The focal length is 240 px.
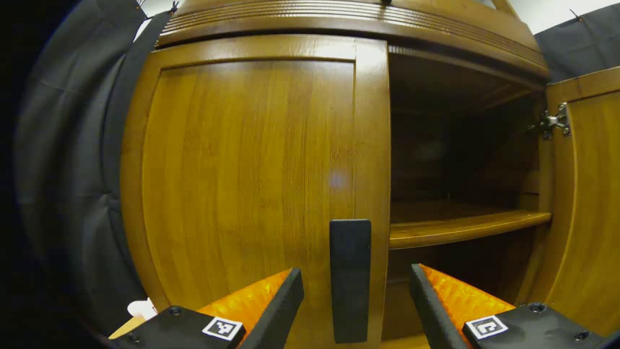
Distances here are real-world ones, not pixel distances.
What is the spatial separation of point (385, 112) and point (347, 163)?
2.46 inches

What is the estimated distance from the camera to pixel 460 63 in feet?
0.656

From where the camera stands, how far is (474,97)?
303mm

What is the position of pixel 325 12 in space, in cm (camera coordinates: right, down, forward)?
(0.5, -19.2, 18.8)

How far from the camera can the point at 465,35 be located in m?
0.183

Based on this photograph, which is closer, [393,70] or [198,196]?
[198,196]

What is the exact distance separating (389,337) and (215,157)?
17.64 inches

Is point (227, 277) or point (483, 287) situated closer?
point (227, 277)

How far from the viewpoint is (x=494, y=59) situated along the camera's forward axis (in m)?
0.183

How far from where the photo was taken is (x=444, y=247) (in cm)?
54.2

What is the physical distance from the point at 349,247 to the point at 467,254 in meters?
0.464

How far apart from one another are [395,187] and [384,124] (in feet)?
1.364

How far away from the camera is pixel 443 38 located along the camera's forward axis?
0.182m

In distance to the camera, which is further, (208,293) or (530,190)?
(530,190)

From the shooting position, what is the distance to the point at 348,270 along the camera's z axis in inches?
6.19

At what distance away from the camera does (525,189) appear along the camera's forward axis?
260 mm

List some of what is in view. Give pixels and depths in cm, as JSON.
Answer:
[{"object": "inner shelf", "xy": [466, 227], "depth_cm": 21.8}, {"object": "shoe cabinet", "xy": [358, 10], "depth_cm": 18.7}]

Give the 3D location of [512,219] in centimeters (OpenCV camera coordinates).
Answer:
(26.5, 7.4, 21.6)
